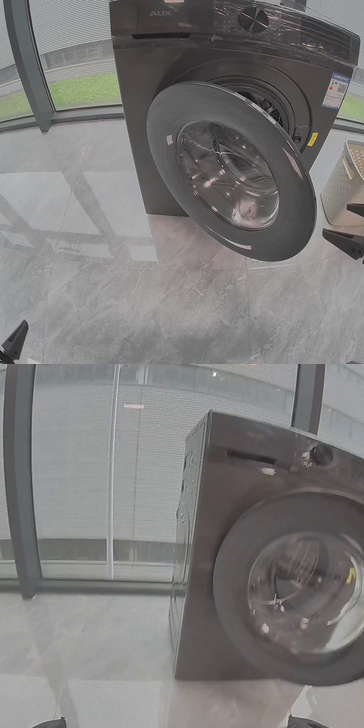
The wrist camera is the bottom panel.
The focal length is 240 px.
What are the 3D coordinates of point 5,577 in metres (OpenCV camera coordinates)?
(-1.136, 0.152, 1.289)

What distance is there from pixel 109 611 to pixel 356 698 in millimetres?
1235

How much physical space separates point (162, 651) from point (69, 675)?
0.387 m

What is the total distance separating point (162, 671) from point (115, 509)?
2.906 ft

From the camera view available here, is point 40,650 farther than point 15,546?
No

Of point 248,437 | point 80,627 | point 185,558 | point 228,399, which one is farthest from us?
point 228,399

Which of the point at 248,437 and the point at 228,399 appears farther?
the point at 228,399

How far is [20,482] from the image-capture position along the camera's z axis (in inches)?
41.47

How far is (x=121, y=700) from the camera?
64.1cm

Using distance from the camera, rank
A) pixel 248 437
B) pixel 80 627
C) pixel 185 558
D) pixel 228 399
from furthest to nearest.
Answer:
1. pixel 228 399
2. pixel 80 627
3. pixel 185 558
4. pixel 248 437

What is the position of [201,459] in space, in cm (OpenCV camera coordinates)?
(4.5, -19.9, 54.3)

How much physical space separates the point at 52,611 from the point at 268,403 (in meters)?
1.626

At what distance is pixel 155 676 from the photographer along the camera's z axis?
767 mm

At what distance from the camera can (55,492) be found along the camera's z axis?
1211 millimetres

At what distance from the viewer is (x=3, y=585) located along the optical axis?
4.054 feet

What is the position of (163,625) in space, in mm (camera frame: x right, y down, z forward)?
(-91, 380, 1089)

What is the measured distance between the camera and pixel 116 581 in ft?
4.595

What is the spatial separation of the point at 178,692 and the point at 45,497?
119.1cm

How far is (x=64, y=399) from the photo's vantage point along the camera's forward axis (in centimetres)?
107.8

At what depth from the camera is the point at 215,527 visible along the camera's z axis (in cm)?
58.7

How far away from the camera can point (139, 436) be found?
1199mm

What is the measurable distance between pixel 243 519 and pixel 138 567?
95.4 centimetres

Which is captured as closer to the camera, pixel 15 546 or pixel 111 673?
pixel 111 673
